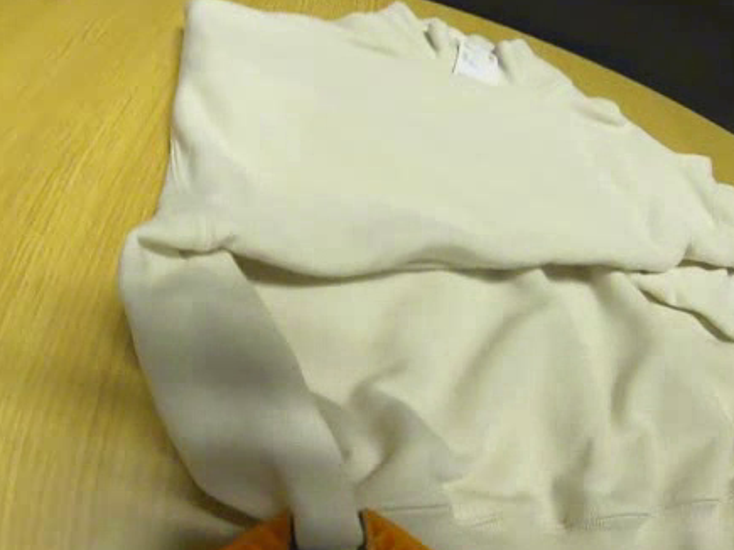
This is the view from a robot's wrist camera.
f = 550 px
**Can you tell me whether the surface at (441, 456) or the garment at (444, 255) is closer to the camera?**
surface at (441, 456)

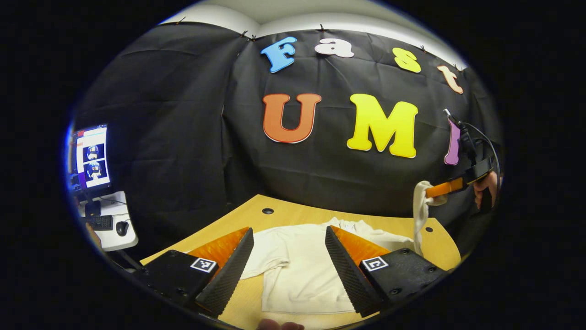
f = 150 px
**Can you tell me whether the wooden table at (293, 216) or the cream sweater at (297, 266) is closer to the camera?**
cream sweater

